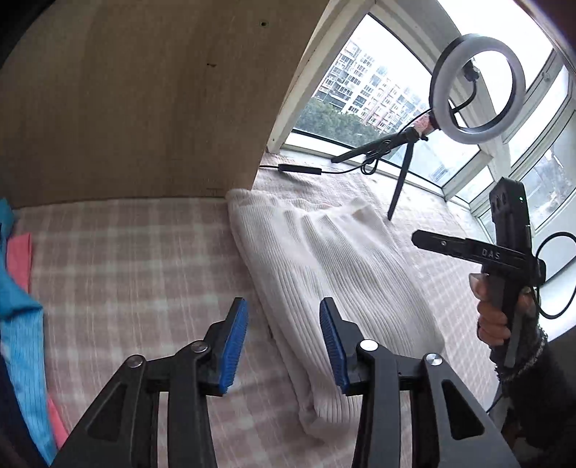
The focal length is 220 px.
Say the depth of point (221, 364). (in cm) 6.5 cm
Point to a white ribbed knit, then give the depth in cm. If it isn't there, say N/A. (324, 275), 23.1 cm
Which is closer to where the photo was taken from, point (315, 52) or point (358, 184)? point (315, 52)
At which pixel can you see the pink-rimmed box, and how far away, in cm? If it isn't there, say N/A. N/A
